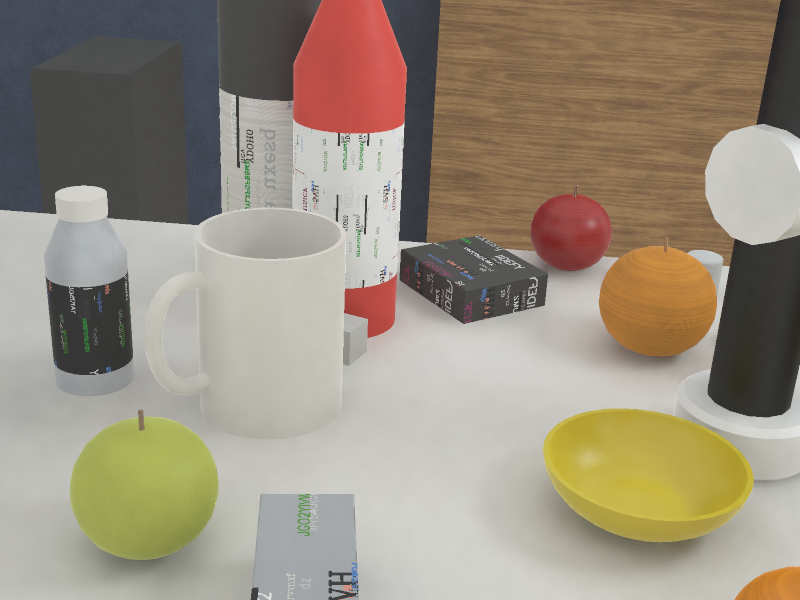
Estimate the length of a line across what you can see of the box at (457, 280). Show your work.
True size: about 9.7 cm
Endpoints: (413, 289), (536, 267)
Size in pixels = sqrt((536 - 413)^2 + (289 - 267)^2) = 125 px
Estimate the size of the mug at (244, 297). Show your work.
True size: about 14.0 cm
Endpoints: (241, 436), (247, 209)
Size in pixels = sqrt((247 - 241)^2 + (436 - 209)^2) = 227 px
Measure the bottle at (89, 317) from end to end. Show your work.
True size: about 13.1 cm
Endpoints: (80, 186), (95, 395)
Size in pixels = sqrt((95 - 80)^2 + (395 - 186)^2) = 210 px
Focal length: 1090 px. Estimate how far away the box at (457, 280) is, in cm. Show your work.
Distance = focal length * true size / size in pixels = 1090 * 9.7 / 125 = 84.6 cm
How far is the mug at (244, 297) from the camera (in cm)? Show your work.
Distance = focal length * true size / size in pixels = 1090 * 14.0 / 227 = 67.2 cm
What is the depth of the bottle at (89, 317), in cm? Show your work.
Distance = focal length * true size / size in pixels = 1090 * 13.1 / 210 = 68.0 cm
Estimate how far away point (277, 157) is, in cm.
77.7
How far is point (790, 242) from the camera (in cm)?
58.2
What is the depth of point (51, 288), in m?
0.659
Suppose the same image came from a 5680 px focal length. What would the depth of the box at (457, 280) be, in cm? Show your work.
Distance = focal length * true size / size in pixels = 5680 * 9.7 / 125 = 440.8 cm
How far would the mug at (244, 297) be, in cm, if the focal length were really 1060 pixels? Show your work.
Distance = focal length * true size / size in pixels = 1060 * 14.0 / 227 = 65.4 cm
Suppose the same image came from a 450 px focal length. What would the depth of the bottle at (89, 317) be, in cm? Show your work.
Distance = focal length * true size / size in pixels = 450 * 13.1 / 210 = 28.1 cm
